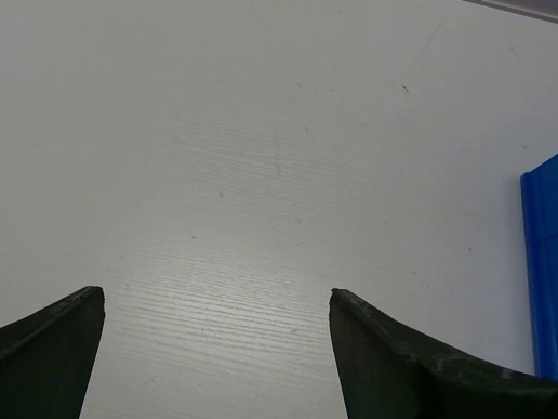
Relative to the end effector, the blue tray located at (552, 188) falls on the right.
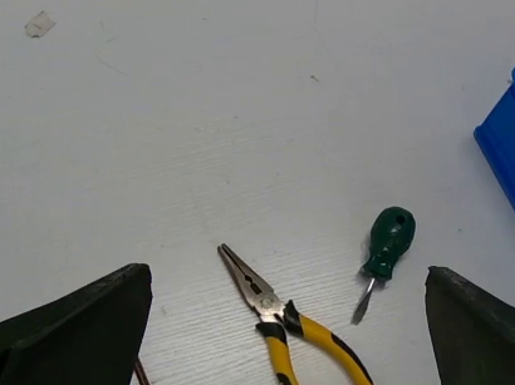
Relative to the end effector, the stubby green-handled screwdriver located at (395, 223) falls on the right.
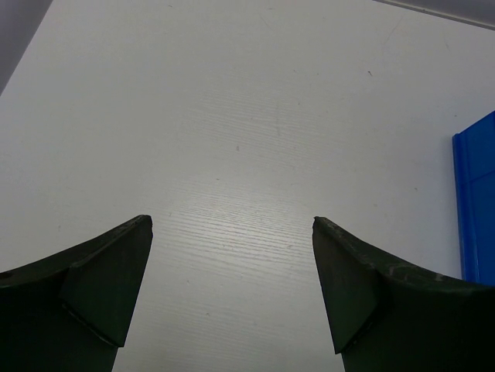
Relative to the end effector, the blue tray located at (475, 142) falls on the right.
